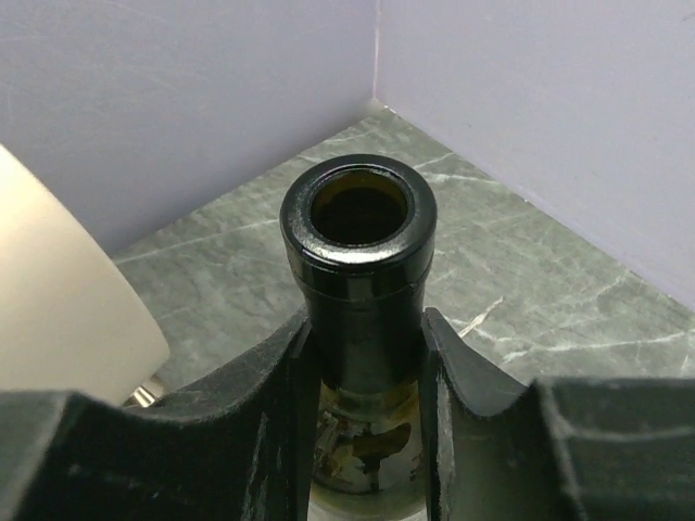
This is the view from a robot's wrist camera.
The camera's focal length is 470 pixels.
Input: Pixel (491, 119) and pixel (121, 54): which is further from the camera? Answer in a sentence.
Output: Pixel (491, 119) is further.
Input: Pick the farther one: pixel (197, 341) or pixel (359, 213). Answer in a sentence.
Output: I'd go with pixel (197, 341).
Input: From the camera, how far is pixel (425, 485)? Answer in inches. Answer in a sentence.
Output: The depth is 5.3 in.
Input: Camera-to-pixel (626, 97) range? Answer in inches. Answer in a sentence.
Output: It's about 14.0 in away.
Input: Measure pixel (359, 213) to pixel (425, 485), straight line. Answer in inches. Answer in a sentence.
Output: It comes to 3.3 in.
